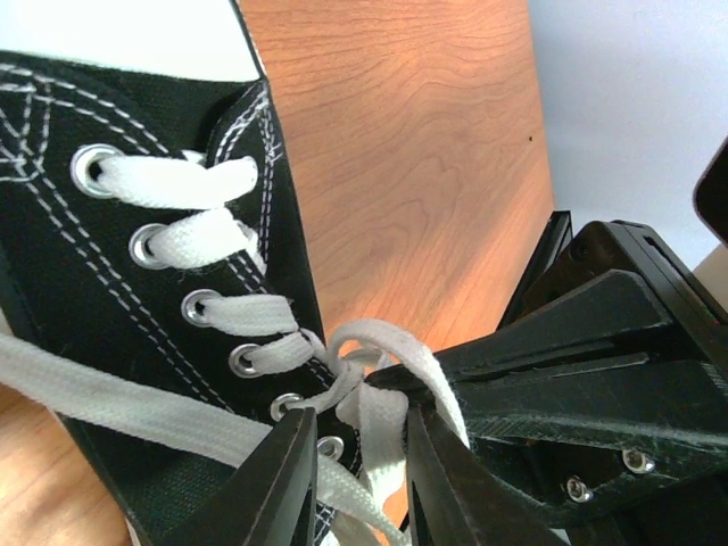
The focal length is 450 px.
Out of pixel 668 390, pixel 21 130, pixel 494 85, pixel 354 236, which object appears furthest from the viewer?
pixel 494 85

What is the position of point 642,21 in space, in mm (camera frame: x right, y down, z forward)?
(322, -290, 502)

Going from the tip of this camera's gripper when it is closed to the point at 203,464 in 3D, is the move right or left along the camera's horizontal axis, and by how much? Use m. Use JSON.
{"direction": "left", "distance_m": 0.036}

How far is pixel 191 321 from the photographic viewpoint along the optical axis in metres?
0.096

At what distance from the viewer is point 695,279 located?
131 mm

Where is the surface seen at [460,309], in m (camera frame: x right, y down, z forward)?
(0.071, 0.024, 0.314)

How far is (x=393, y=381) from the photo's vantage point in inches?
3.90

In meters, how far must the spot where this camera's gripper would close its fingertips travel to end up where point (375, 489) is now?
0.014

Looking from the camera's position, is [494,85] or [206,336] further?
[494,85]

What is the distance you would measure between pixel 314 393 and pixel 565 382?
5.8 cm

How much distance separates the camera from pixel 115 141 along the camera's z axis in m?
0.080

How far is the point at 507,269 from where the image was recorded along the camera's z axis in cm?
40.5

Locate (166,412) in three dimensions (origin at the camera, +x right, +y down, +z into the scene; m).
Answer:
(-0.038, 0.027, 0.088)

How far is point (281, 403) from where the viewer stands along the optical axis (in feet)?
0.355

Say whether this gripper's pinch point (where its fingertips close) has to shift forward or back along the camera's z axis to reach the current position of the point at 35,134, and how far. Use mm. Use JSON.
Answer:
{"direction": "back", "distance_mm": 22}

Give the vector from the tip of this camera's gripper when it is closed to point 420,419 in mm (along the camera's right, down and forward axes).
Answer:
(11, -7, -10)

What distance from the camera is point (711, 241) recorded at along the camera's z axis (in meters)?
0.575

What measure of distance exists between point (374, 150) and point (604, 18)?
0.467 meters

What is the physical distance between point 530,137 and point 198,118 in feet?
1.497

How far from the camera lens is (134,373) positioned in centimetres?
9.2

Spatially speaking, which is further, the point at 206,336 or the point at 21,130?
the point at 206,336

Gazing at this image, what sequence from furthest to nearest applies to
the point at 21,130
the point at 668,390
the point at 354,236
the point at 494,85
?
1. the point at 494,85
2. the point at 354,236
3. the point at 668,390
4. the point at 21,130

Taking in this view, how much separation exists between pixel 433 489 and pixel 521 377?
46mm

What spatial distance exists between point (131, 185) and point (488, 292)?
1.042ft

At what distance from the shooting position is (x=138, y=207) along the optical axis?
84 millimetres

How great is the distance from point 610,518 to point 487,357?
0.065 metres

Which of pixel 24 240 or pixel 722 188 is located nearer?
pixel 24 240
